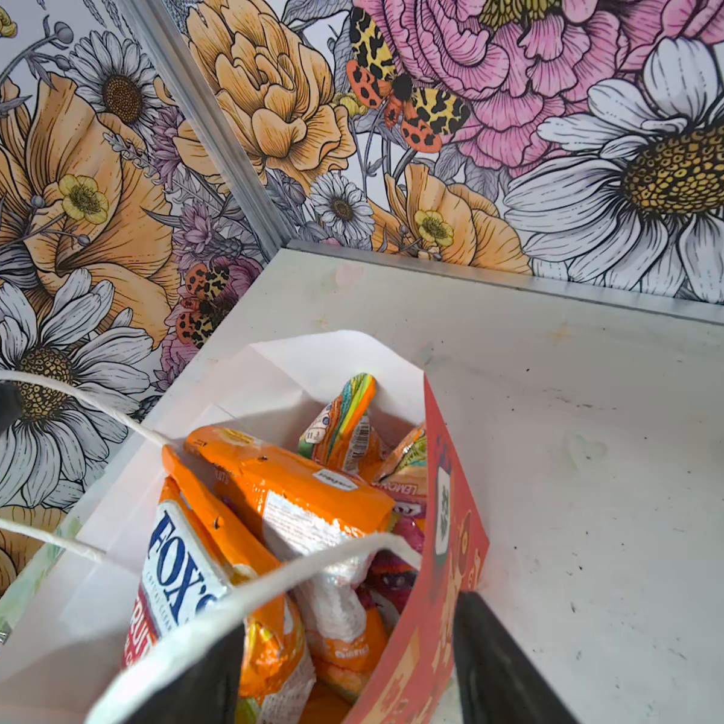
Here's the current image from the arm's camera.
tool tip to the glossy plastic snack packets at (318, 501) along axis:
0.073 m
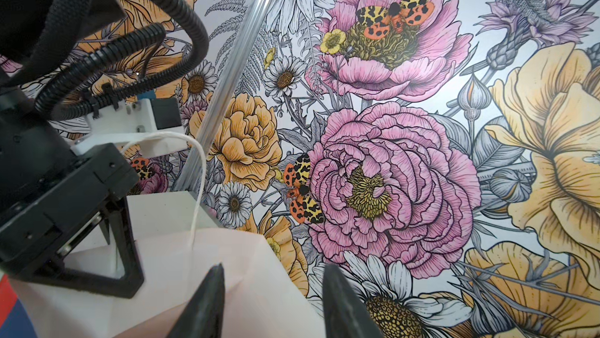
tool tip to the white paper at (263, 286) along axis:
0.104 m
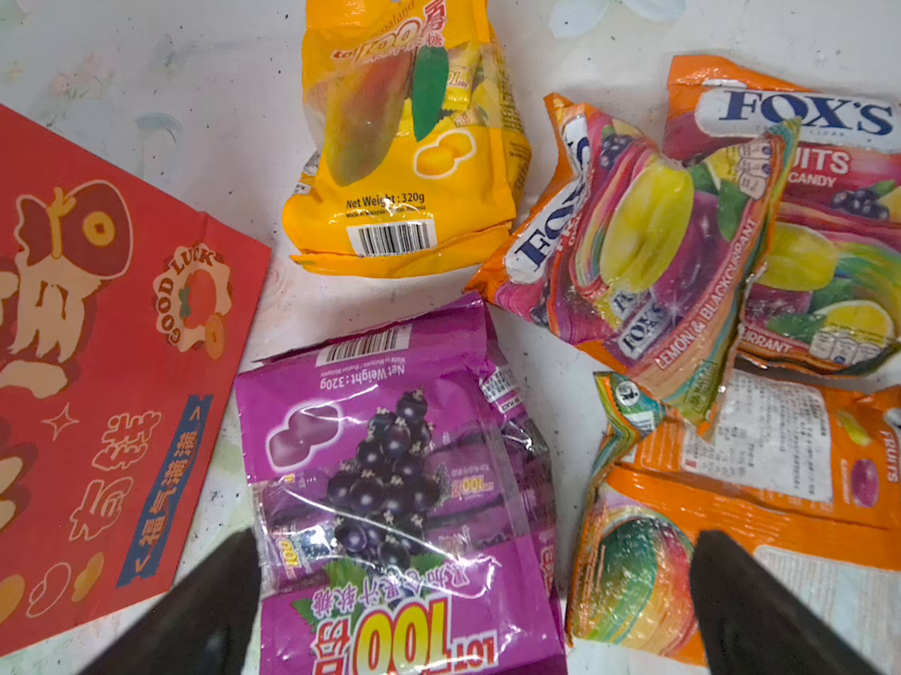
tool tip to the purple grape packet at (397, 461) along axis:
0.102 m
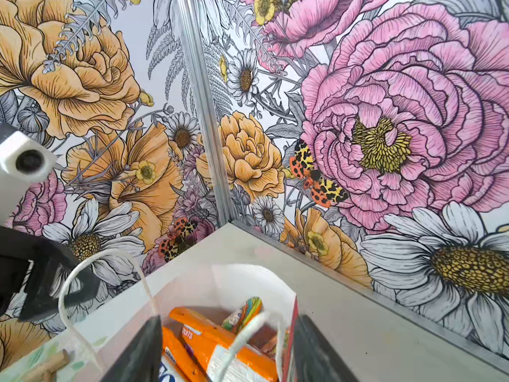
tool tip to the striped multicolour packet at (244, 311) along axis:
0.133 m
